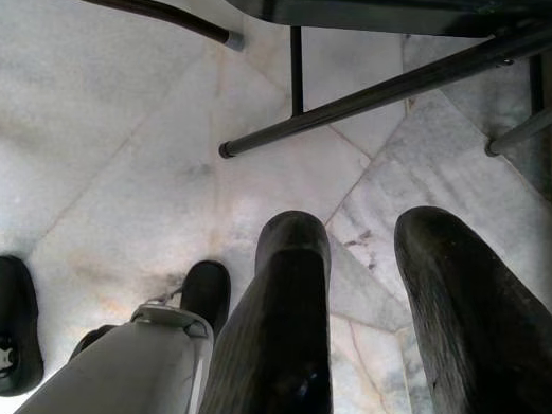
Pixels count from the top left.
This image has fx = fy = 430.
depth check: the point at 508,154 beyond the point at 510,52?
yes
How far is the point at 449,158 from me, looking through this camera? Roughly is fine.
27in
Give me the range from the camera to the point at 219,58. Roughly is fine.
27in
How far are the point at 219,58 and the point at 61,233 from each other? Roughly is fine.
14in
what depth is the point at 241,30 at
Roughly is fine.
27in
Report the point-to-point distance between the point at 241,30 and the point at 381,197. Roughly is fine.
14in
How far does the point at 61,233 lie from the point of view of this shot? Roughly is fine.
26in
